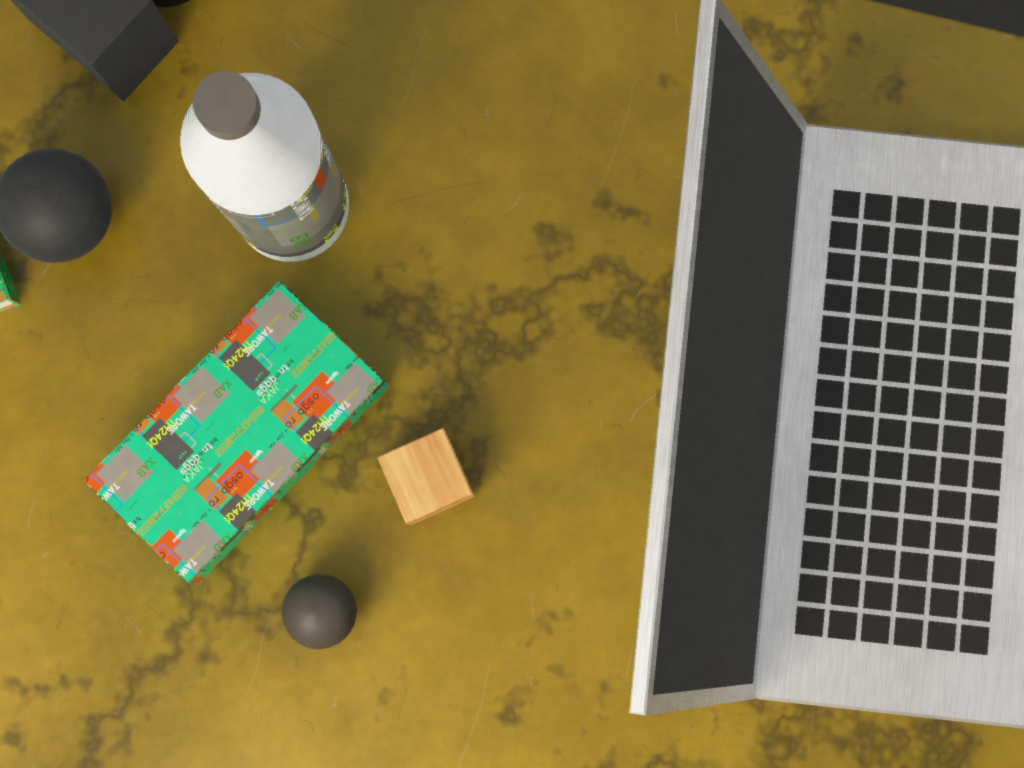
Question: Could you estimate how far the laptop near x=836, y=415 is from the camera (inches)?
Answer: About 36.6 inches.

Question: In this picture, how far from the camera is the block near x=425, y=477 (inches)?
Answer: About 35.4 inches.

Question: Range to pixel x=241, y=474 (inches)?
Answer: About 35.6 inches.

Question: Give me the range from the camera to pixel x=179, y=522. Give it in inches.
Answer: About 35.5 inches.

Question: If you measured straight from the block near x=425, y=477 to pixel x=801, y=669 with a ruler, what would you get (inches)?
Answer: About 9.6 inches.

